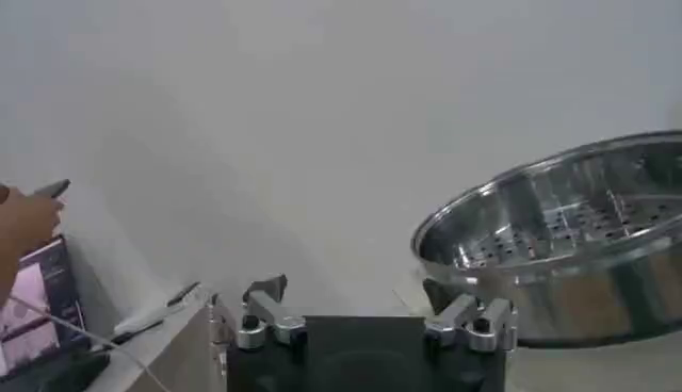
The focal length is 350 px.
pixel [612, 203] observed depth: 425 millimetres
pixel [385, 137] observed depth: 670 millimetres
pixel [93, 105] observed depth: 695 millimetres
